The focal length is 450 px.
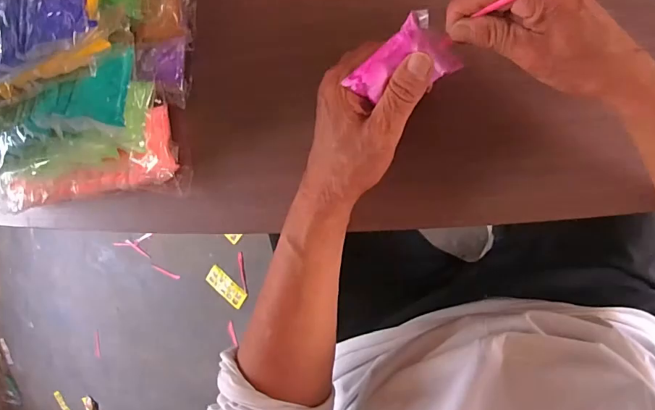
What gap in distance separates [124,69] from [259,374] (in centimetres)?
25.3

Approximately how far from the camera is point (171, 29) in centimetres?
34.1

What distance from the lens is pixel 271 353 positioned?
333mm

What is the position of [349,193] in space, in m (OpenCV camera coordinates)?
(0.015, -0.008, 0.305)

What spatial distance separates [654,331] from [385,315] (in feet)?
0.918

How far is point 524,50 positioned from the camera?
0.751 feet

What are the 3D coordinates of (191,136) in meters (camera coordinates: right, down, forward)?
(-0.129, -0.060, 0.399)

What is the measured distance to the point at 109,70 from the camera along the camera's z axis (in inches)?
11.63

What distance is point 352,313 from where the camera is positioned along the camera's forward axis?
0.465 meters

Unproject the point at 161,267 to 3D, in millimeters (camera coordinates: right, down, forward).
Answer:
(-475, 179, 1187)

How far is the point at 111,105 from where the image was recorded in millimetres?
300

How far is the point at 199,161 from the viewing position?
0.397 meters

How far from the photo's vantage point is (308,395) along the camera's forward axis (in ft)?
1.121

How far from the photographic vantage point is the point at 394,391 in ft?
1.177
